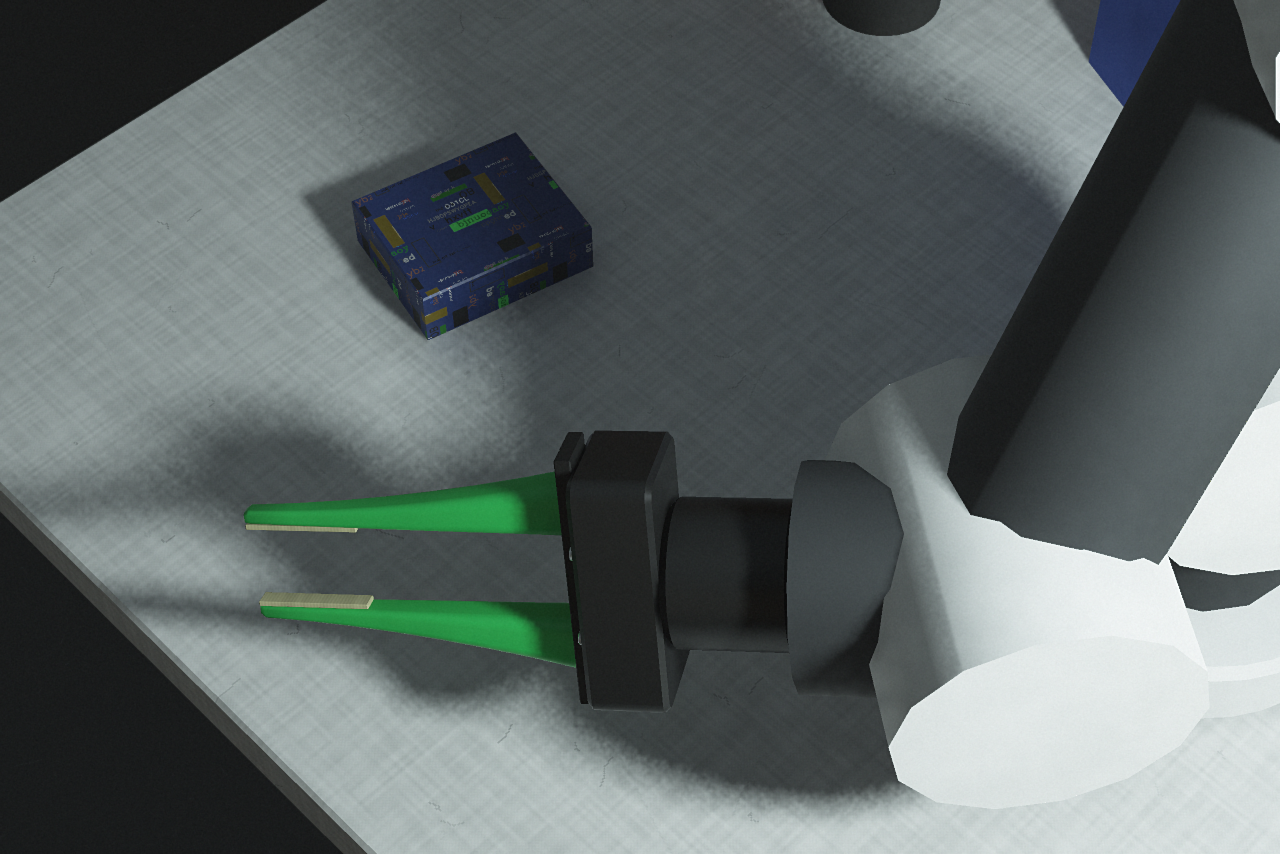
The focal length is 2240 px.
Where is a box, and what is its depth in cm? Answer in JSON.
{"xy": [473, 235], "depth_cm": 99.5}
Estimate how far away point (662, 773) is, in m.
0.858
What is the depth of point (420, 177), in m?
1.017
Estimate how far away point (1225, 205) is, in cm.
65.0
